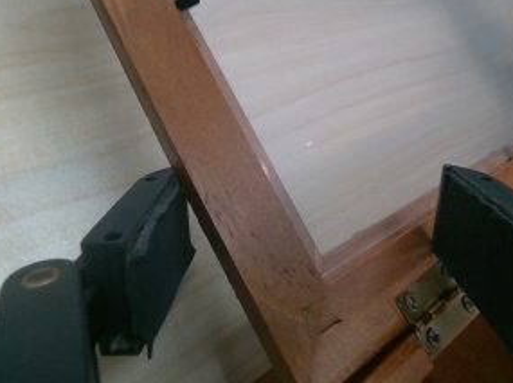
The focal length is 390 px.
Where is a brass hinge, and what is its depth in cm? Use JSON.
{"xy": [436, 306], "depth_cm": 8.2}
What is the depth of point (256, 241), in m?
0.076
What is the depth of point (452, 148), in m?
0.204
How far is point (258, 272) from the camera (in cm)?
7.3
